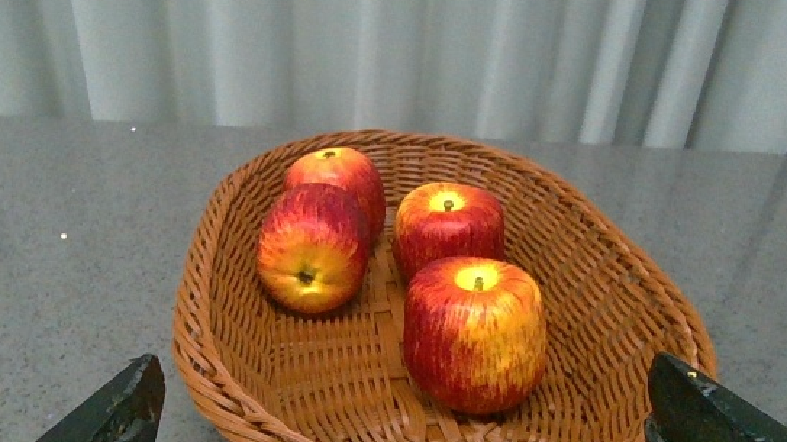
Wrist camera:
Operator: How far sideways, vertically and forward or back is the apple basket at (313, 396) from the tool tip? Measure in cm. Reply in plain English.
Robot: Using the gripper's own axes, the move from the fingertips to the apple basket is 2.4 cm left, 14.0 cm down and 13.2 cm forward.
